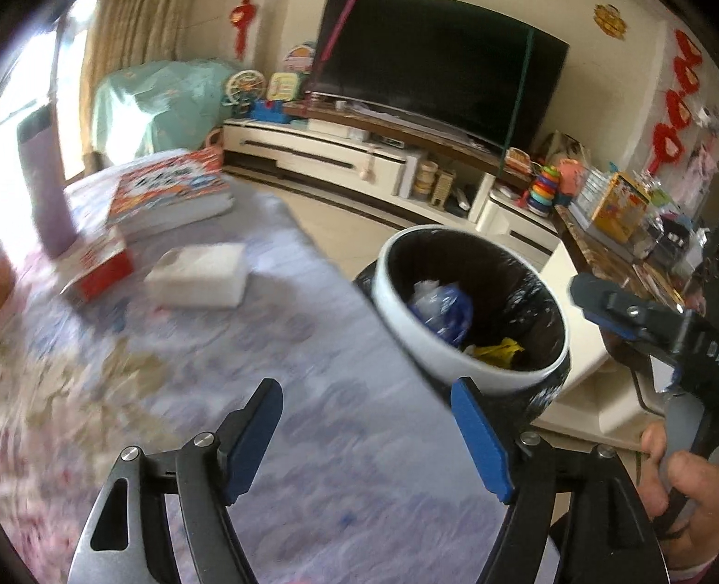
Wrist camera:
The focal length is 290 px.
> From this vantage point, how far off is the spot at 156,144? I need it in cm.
107.5 centimetres
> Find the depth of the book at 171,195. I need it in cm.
25.3 centimetres
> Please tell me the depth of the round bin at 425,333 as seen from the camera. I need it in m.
0.175 metres
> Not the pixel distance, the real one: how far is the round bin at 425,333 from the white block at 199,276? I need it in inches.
6.1 inches
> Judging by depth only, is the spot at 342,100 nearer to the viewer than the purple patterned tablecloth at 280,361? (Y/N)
N
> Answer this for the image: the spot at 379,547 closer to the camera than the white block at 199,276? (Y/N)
Y
